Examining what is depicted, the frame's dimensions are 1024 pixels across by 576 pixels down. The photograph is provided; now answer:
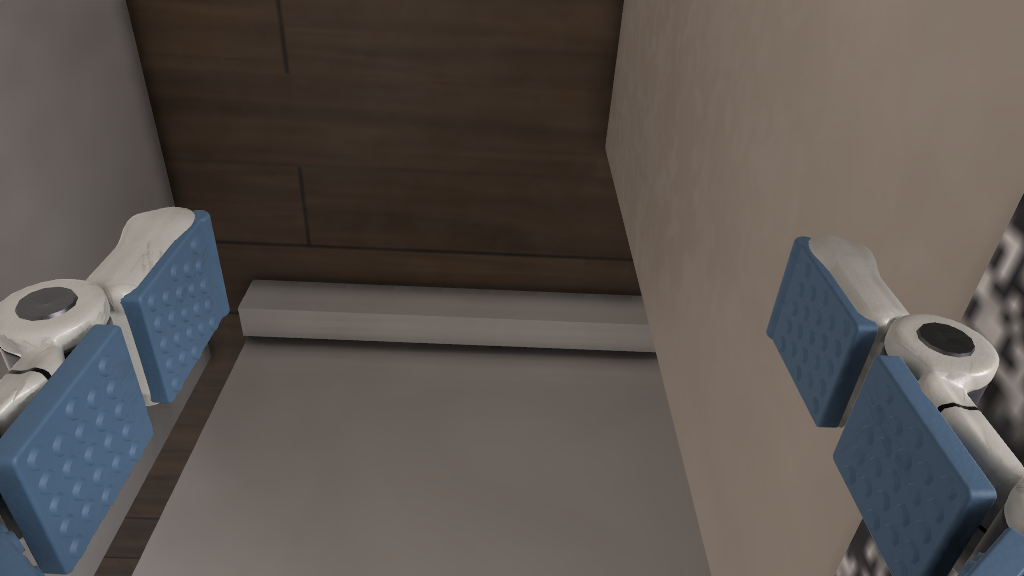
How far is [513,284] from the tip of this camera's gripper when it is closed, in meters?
1.070

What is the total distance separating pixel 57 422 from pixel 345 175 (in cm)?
104.4

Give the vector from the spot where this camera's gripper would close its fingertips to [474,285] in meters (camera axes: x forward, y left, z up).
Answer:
(1.072, 0.060, 0.001)

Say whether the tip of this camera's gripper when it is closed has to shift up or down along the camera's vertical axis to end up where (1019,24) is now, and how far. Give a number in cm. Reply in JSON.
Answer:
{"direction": "up", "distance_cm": 7.4}

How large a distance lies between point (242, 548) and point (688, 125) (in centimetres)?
69.8

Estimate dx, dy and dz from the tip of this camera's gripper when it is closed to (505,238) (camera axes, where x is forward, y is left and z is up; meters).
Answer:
(1.020, 0.009, 0.075)

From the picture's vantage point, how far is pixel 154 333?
11.4 cm

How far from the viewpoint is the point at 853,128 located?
313 mm

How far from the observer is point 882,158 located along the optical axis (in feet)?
0.945

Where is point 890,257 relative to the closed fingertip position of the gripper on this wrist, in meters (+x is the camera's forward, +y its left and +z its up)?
(0.139, -0.146, 0.008)

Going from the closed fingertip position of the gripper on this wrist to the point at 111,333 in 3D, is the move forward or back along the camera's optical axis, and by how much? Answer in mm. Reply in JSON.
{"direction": "back", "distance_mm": 38}

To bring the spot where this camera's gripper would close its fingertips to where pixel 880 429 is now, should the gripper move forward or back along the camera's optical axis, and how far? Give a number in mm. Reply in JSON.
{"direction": "back", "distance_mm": 35}

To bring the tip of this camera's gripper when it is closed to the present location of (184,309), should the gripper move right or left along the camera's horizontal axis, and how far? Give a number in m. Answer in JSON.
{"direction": "left", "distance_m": 0.054}

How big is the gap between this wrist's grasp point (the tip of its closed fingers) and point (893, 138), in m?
0.211

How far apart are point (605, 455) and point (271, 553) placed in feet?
1.476

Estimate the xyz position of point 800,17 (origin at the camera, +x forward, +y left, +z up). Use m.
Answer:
(0.374, -0.148, 0.139)

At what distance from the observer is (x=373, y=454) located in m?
0.999

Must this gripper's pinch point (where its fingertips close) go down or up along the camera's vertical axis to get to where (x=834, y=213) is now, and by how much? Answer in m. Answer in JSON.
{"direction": "up", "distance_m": 0.030}

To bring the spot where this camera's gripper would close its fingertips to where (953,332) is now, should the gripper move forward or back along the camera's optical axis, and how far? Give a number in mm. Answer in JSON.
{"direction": "back", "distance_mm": 31}

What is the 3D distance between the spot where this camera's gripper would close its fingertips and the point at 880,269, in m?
0.207
